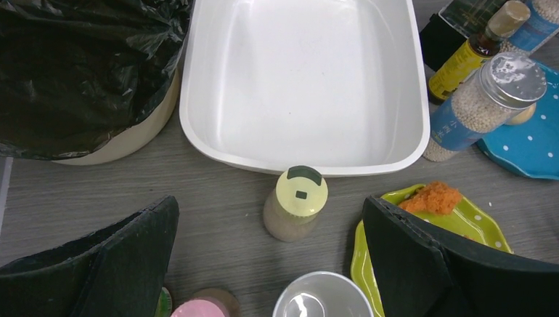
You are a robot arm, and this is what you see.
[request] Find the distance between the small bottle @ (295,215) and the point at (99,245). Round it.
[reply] ~8in
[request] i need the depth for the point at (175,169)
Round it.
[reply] ~15in
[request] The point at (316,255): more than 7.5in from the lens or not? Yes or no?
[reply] Yes
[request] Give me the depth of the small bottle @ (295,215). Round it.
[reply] ~11in
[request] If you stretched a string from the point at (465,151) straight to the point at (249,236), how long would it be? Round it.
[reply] ~12in
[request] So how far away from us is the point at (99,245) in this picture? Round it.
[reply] ~3in
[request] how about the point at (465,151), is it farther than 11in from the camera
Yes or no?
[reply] Yes
